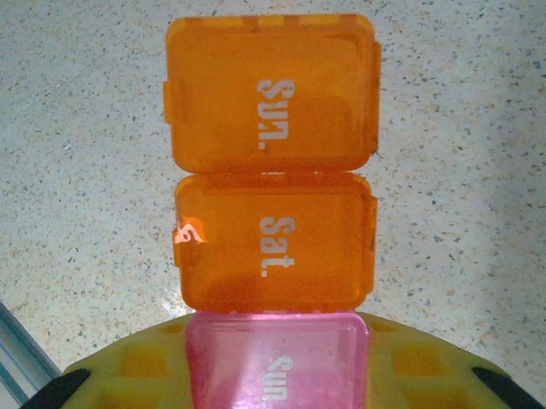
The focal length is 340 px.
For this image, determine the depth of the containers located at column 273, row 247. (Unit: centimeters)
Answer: 6.6
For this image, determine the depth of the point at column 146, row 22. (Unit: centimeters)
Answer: 28.3
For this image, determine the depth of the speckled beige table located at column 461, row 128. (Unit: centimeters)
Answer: 19.4
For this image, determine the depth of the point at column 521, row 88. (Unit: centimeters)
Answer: 18.8
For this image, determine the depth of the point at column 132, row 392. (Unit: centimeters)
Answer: 5.7
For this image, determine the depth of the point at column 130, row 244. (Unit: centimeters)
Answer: 25.0
